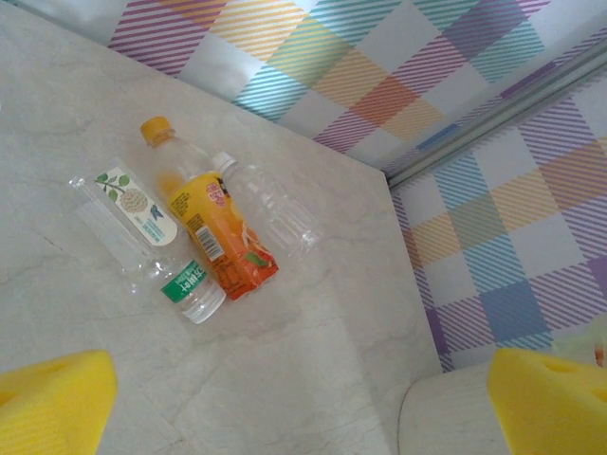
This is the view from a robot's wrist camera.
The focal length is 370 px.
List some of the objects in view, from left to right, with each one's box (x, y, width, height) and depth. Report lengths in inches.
- clear plastic container: [70, 158, 156, 166], 12.1 in
- orange juice bottle: [140, 117, 138, 183], 14.6 in
- clear plastic bottle: [212, 152, 110, 112], 16.7 in
- white cylindrical bin: [398, 364, 112, 91], 17.9 in

